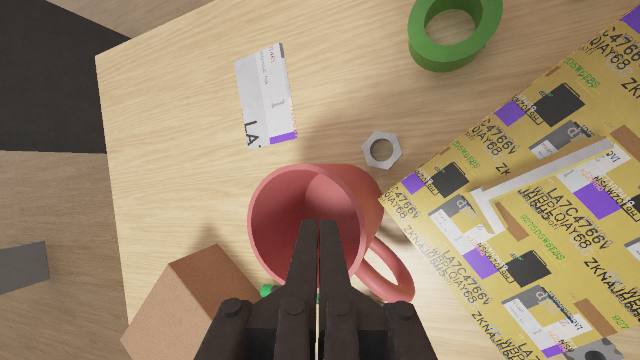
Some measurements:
Prompt: What's the depth to the roll of tape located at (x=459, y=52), in m? Answer in JSON.
Response: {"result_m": 0.146}

Prompt: sideways and vertical correction to aim the gripper at the box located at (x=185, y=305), in m? Answer in JSON. Count right and down as positive.
Response: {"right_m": -0.110, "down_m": 0.100}

Prompt: For the gripper to line up with the roll of tape, what vertical move in the tool frame is needed, in m? Answer in JSON. Use signs: + is down.
Response: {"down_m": -0.088}

